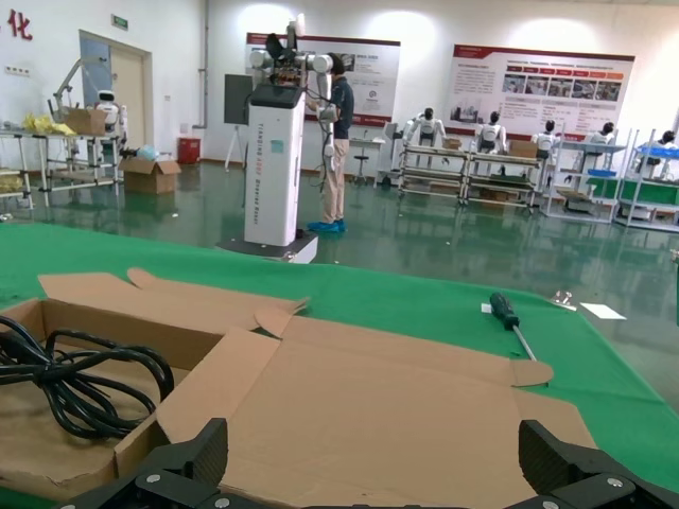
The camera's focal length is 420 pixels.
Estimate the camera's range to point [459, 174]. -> 18.4 feet.
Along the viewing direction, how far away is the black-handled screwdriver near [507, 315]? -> 2.1 feet.
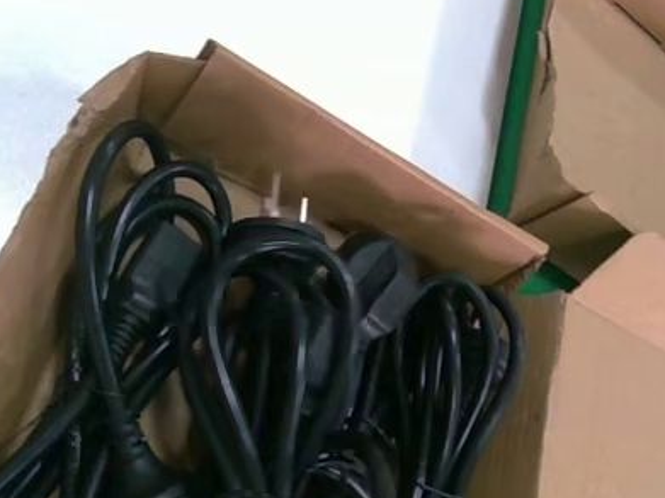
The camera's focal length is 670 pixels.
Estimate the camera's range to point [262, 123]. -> 0.9 feet.
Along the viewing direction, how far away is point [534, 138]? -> 1.2 feet.
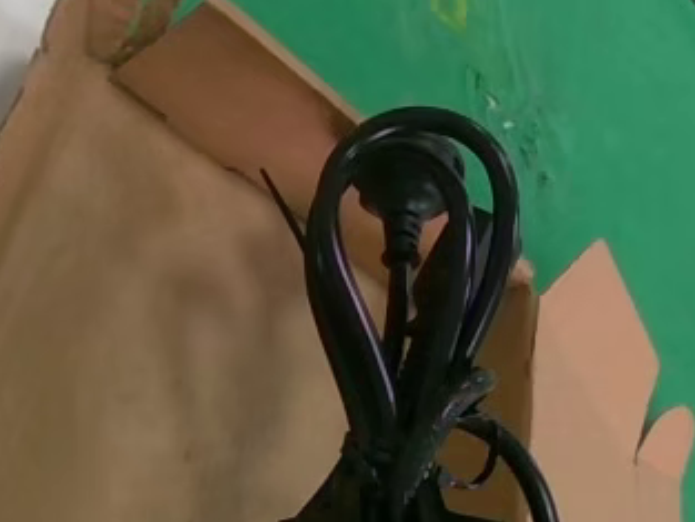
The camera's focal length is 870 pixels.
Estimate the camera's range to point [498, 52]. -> 1.6 feet.
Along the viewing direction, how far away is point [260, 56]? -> 0.9 feet.
